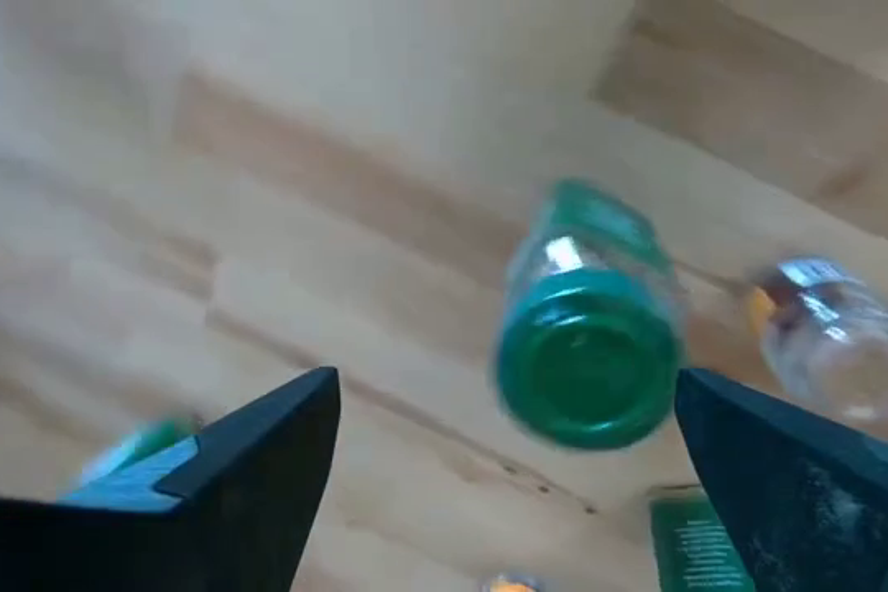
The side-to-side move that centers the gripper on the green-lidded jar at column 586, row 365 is 1.8 cm right.
